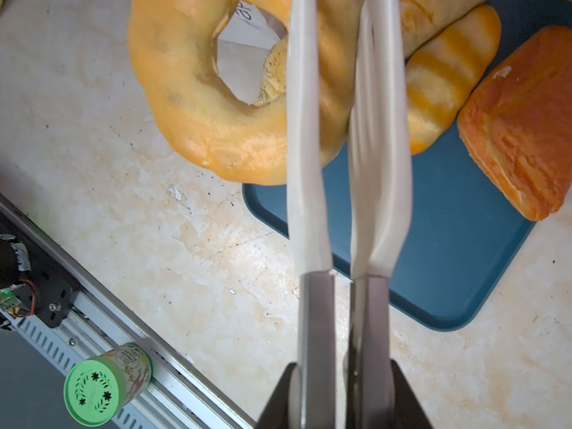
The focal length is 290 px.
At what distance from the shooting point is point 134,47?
0.13m

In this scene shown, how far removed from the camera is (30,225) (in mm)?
454

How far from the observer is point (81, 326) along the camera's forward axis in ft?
1.44

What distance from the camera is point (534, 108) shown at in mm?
193

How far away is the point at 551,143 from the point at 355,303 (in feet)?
0.75

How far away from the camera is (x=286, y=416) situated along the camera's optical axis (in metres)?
0.07

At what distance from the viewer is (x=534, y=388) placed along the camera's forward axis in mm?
244

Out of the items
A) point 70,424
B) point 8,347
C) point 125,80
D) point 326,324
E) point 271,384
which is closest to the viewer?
point 326,324

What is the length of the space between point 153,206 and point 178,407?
23.8 cm

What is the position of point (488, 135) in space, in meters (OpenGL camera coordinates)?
(0.169, 0.062, -0.218)

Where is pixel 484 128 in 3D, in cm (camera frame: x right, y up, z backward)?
(16.7, 6.8, -21.9)

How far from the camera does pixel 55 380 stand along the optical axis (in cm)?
46.1

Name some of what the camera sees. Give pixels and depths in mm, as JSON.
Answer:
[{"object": "reddish triangular pastry", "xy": [528, 127], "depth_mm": 193}, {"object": "striped loaf", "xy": [443, 83], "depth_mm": 222}]

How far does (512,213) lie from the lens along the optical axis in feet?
0.78

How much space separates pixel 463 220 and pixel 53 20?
53.2cm

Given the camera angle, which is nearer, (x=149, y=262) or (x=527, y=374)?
(x=527, y=374)

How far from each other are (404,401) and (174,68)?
138 mm

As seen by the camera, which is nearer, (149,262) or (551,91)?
(551,91)
